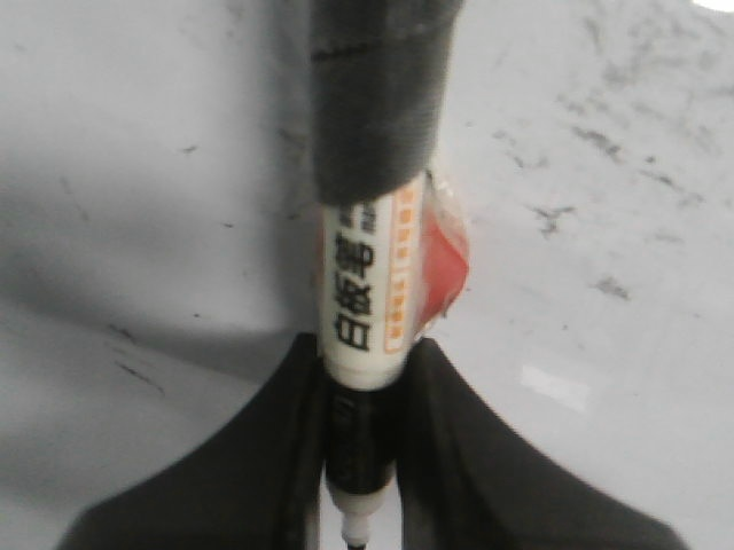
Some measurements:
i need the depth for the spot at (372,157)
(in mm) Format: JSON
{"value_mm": 80}
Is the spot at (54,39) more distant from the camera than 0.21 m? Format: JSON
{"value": false}
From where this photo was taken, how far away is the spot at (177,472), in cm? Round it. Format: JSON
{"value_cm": 7}
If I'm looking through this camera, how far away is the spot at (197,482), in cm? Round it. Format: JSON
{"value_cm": 7}
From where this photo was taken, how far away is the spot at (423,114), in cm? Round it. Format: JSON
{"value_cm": 8}
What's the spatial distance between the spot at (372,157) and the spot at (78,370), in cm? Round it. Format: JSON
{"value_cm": 11}
